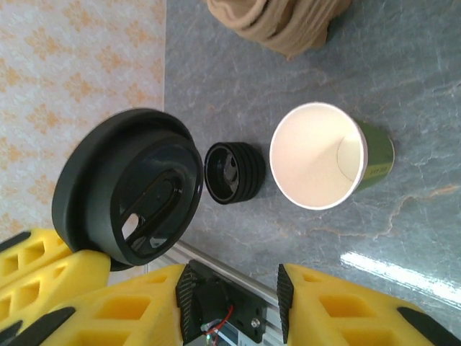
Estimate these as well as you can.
Q: By how much, and which way, is the cup at (x=327, y=155) off to the side of the gripper? No need to be exact.
A: right: 11 cm
Q: Tell me the gap between the fingertips and the black lid at (x=137, y=165). No need to be exact.
A: 6 cm
Q: how far ahead along the gripper direction is the cup at (x=327, y=155)
No need to be exact.
A: 22 cm
